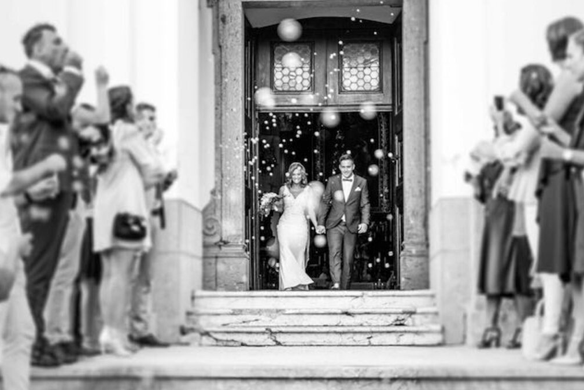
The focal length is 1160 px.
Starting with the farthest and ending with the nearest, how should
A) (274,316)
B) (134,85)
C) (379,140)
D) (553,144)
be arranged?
1. (379,140)
2. (274,316)
3. (134,85)
4. (553,144)

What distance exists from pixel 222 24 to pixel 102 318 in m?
4.07

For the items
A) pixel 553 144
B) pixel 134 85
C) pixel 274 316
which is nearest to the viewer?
pixel 553 144

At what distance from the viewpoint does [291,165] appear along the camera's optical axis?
428 inches

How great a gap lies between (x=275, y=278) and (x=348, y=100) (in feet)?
10.7

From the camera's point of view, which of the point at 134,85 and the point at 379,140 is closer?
the point at 134,85

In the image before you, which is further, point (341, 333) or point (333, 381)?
point (341, 333)

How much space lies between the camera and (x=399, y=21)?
9.25 metres

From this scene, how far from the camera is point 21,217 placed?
5090mm

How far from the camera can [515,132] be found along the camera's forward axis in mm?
5300

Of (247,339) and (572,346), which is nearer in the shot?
(572,346)

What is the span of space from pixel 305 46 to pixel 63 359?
5816mm

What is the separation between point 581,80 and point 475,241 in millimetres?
1007

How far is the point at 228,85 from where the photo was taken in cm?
906

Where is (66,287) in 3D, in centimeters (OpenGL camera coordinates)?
(-104, -43, -534)

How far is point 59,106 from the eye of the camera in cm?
516

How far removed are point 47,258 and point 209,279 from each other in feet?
11.7

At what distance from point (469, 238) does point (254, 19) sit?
4.85m

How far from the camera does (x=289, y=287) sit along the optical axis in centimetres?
1033

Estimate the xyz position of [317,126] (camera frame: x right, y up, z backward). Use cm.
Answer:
(31, 83, -1409)

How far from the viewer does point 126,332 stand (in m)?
5.65

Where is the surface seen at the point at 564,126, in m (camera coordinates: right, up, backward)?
(1.21, 0.31, -5.18)

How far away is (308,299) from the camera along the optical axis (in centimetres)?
768
